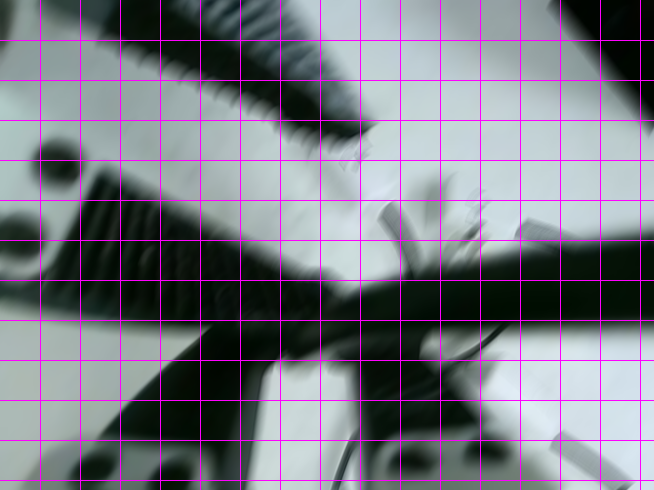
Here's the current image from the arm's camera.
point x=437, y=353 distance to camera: 26 cm.
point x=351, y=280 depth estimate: 27 cm.
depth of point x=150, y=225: 8 cm.
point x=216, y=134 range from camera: 28 cm.
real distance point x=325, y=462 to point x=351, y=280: 9 cm.
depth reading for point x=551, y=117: 38 cm.
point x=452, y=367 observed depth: 26 cm.
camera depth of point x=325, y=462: 22 cm.
